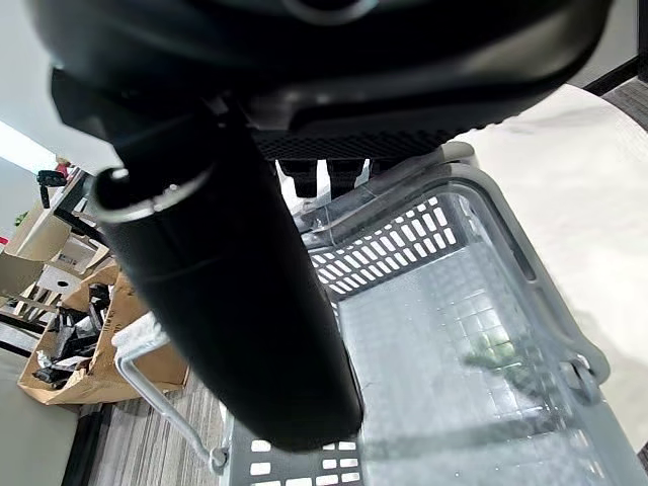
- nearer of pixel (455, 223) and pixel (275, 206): pixel (275, 206)
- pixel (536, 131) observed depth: 42.2 centimetres
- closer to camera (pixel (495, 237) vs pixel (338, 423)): pixel (338, 423)
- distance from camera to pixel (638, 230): 29.6 centimetres
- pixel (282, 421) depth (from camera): 6.8 centimetres
